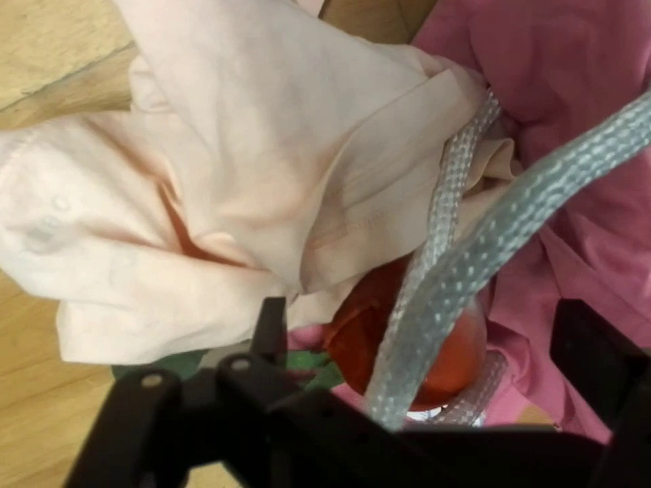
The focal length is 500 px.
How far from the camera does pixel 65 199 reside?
192 millimetres

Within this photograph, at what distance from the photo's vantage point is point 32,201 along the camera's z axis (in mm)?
190

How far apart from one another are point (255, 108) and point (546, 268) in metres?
0.130

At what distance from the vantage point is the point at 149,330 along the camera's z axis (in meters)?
0.208

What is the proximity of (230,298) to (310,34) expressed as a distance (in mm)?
106

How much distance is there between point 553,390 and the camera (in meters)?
0.253

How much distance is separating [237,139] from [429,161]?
0.074m

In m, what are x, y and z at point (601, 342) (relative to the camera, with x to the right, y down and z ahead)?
(0.073, 0.026, 0.132)

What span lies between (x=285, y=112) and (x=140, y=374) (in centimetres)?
9.9

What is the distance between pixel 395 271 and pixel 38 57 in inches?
7.66

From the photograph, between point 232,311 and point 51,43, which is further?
point 51,43

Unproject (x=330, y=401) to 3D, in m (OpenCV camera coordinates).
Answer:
(0.001, 0.030, 0.094)

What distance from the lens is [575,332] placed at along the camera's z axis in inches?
5.73

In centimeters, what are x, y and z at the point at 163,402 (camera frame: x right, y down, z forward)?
(-3.3, 3.2, 10.0)

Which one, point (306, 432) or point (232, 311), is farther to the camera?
point (232, 311)

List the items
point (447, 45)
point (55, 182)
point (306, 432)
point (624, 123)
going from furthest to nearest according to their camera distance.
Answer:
point (447, 45), point (55, 182), point (624, 123), point (306, 432)

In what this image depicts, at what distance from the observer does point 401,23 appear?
236 mm

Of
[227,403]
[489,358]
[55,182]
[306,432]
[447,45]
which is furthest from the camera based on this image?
[489,358]

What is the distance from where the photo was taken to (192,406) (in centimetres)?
10.9

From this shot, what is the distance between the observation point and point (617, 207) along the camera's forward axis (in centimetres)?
18.8

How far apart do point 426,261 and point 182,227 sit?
0.101 meters

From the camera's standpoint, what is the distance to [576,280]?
0.621 feet

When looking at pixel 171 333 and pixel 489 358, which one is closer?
pixel 171 333
